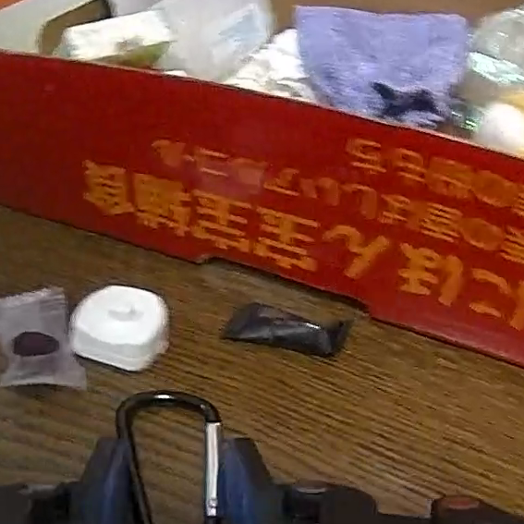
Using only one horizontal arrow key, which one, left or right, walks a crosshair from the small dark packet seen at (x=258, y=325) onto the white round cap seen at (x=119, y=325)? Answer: left
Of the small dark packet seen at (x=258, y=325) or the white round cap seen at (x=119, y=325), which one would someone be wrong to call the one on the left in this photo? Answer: the small dark packet
